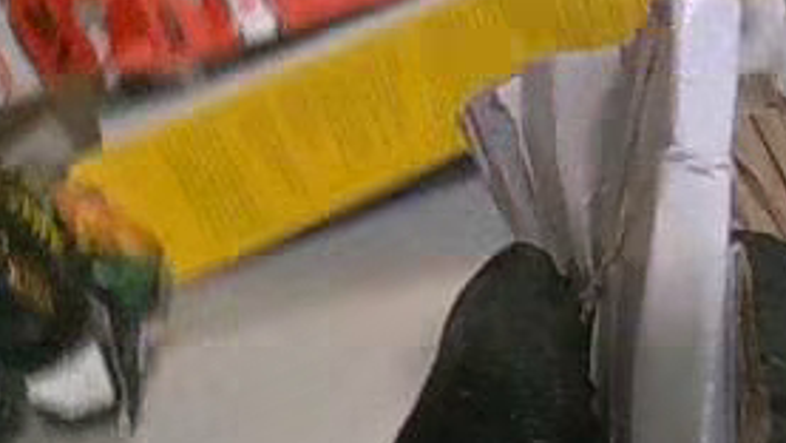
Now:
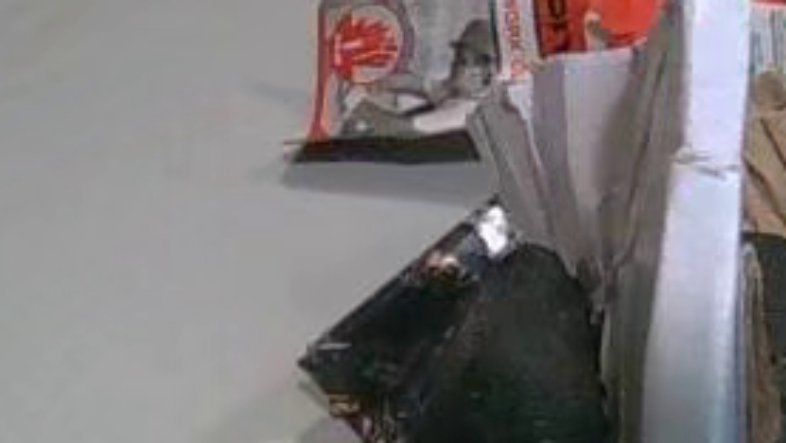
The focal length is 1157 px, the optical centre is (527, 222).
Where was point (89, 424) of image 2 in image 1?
out of view
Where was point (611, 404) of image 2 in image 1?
on the gripper
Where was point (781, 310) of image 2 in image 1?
on the gripper
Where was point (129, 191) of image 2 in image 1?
out of view
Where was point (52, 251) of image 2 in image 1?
out of view
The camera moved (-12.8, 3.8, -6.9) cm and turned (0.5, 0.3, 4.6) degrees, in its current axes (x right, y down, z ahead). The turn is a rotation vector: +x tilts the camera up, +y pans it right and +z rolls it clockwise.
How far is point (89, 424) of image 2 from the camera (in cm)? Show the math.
Same point in image 1: out of view, so can't triangulate
Depth ≈ 25.3 cm
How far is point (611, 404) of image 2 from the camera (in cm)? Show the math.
Same point in image 1: it moves with the camera, so can't triangulate
Depth ≈ 7.6 cm
